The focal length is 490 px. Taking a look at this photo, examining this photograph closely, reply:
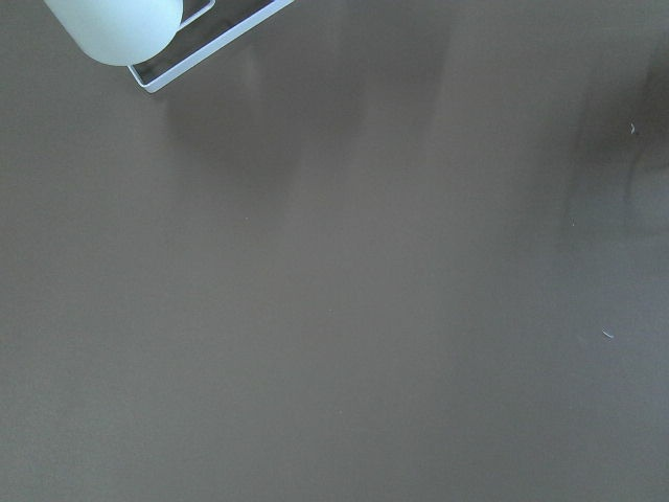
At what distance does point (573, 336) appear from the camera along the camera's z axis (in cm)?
38.2

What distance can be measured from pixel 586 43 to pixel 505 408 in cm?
29.6

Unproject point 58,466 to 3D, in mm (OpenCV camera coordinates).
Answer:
(-223, 172, 390)

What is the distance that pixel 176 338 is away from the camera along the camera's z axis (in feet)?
1.275

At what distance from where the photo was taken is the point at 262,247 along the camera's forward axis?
0.388 m

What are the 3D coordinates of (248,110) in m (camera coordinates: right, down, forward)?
(-0.069, -0.115, 0.389)

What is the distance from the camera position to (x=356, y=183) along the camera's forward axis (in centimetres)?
38.7

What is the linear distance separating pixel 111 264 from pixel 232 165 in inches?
4.94

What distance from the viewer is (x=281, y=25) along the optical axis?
0.389 metres

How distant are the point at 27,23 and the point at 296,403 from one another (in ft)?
1.237

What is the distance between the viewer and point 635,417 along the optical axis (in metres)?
0.381

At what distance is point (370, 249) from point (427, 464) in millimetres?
176

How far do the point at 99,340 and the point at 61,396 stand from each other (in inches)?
2.18

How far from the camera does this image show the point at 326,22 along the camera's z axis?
38.8cm

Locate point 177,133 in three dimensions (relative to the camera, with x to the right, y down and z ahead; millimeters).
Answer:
(-127, -97, 390)

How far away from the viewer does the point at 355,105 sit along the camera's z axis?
38.7 cm

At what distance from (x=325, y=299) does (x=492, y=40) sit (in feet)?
0.803

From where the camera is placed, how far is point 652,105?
0.382 meters
